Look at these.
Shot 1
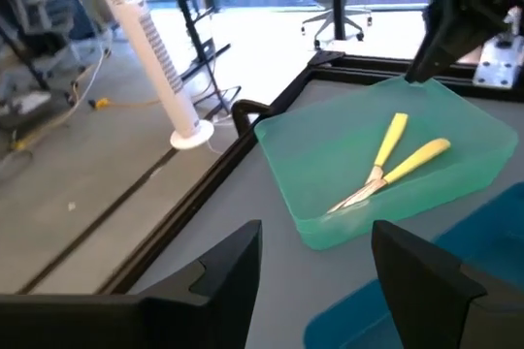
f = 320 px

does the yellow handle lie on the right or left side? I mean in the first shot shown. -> Right
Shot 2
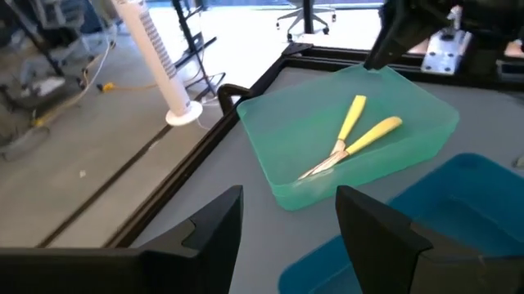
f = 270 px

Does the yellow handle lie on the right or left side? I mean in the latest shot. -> Right
